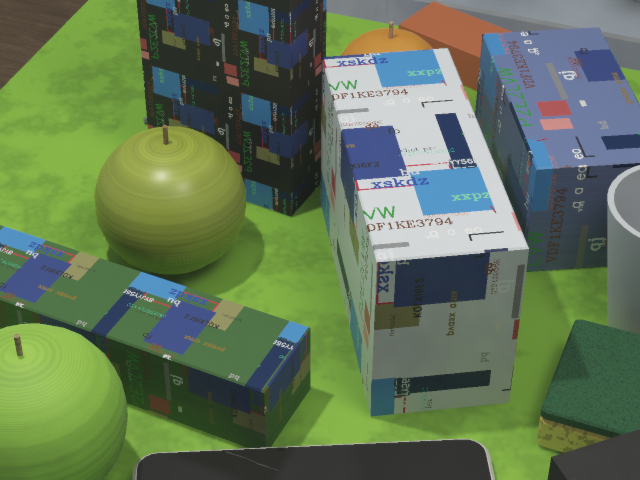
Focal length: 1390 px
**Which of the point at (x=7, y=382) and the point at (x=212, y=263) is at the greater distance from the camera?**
the point at (x=212, y=263)

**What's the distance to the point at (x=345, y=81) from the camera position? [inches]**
27.3 in

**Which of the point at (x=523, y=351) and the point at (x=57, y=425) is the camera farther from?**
the point at (x=523, y=351)

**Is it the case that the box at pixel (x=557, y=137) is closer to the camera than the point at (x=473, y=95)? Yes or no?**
yes

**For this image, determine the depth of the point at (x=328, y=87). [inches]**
27.3 in

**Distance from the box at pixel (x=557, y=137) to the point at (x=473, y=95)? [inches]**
6.2 in

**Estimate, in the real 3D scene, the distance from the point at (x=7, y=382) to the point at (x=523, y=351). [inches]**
10.1 in

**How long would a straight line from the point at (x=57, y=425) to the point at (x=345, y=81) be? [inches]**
9.3 in

